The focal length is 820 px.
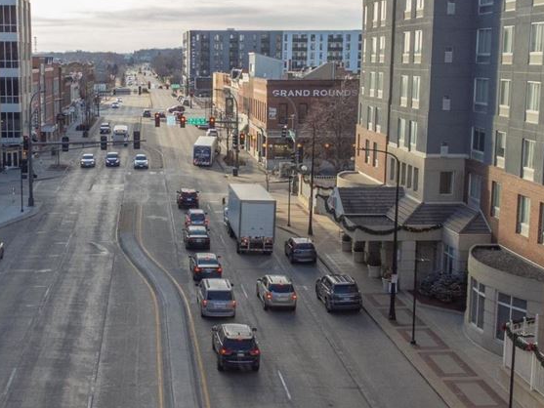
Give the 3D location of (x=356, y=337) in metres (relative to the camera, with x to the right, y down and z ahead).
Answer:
(3.62, 5.81, 36.67)

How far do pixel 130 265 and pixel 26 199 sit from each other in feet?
88.0

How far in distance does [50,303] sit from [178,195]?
33.5 meters

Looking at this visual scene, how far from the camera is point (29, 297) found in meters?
40.5

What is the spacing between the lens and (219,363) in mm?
31029

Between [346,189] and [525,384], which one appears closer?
[525,384]

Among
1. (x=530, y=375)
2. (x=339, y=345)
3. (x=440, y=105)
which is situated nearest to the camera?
(x=530, y=375)

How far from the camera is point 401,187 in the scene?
49.0m

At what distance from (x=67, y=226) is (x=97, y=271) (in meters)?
14.3

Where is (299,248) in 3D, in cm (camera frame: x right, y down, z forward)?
(157, 267, 5000)

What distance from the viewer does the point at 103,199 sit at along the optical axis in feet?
236

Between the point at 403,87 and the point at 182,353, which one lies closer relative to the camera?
the point at 182,353

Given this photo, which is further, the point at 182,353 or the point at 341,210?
the point at 341,210

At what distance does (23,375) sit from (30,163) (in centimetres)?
3848

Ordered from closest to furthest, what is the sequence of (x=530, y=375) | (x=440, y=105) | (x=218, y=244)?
(x=530, y=375) → (x=440, y=105) → (x=218, y=244)

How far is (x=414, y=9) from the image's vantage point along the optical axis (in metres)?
47.1

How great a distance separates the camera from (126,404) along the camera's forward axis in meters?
27.4

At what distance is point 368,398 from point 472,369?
5.50m

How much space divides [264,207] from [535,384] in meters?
24.8

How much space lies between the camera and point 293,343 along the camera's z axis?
1390 inches

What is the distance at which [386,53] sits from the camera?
2059 inches

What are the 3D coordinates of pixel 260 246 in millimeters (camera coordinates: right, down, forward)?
(-793, 2676, 52059)

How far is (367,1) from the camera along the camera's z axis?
2249 inches
